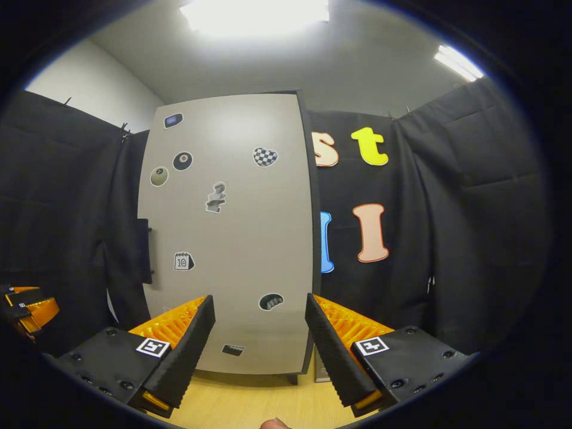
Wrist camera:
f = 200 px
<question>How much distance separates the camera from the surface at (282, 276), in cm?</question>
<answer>33.4</answer>
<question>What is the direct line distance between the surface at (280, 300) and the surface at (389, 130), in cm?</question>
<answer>112.5</answer>
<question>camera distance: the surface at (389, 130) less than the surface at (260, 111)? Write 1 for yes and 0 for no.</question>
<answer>0</answer>
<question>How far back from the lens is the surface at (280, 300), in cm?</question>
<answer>33.0</answer>
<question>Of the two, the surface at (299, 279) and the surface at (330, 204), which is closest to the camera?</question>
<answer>surface at (299, 279)</answer>
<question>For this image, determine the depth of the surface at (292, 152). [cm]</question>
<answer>35.5</answer>
